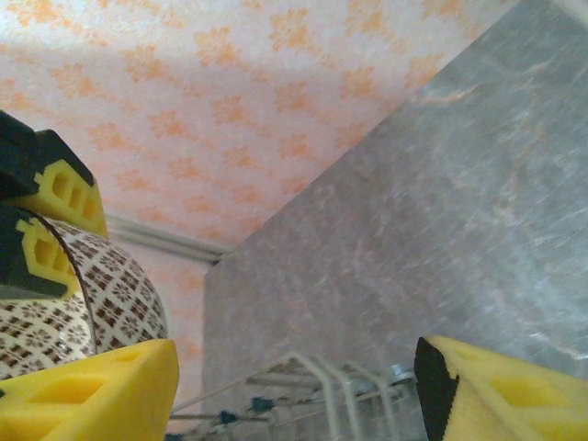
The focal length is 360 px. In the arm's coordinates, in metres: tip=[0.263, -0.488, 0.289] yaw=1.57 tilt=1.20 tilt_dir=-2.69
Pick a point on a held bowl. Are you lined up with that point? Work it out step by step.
Held bowl: pixel (101, 304)
Spot straight below the gripper: right of the picture
Offset right in the picture ≈ -0.050 m
Offset up in the picture ≈ 0.017 m
Picture right, in the arm's axes = (cos(yaw), sin(yaw)) = (cos(1.57), sin(1.57)) = (0.001, 1.000)
Picture up, in the arm's axes = (-sin(yaw), cos(yaw)) = (-1.000, 0.001)
Move = offset right × picture right + offset up × picture up = -0.050 × (0.001, 1.000) + 0.017 × (-1.000, 0.001) = (-0.017, -0.050) m
Goal = tip + move = (0.263, -0.488) + (-0.017, -0.050) = (0.246, -0.538) m
Length of the move = √((-0.017)² + (-0.050)²) = 0.053 m
Lined up (within 0.02 m)? 0.053 ≥ 0.02, so no
